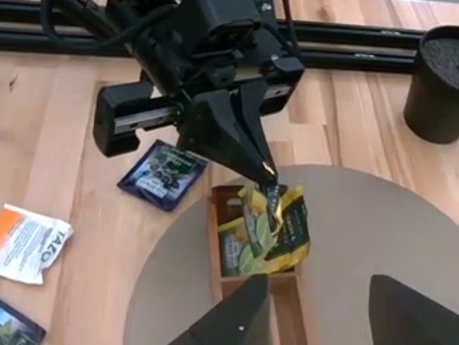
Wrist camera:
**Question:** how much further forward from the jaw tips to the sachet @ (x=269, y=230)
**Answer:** The sachet @ (x=269, y=230): 0.237 m.

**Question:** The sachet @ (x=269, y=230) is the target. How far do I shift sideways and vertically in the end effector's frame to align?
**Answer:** Shift 0.023 m left and 0.079 m down.

